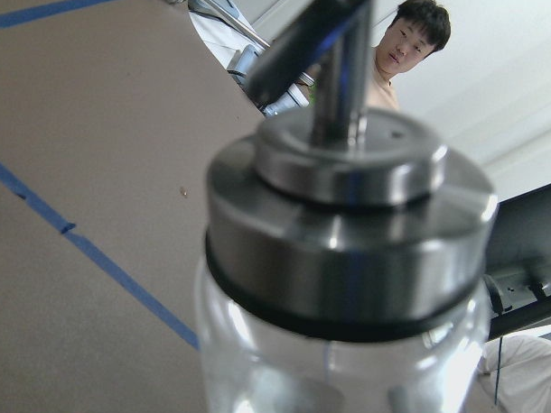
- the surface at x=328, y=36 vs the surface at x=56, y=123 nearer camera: The surface at x=328, y=36
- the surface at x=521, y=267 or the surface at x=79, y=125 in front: The surface at x=79, y=125
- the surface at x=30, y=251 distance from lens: 22.8 cm
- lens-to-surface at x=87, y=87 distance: 33.3 cm
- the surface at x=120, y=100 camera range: 36.1 cm
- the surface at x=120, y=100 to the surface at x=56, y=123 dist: 8.2 cm
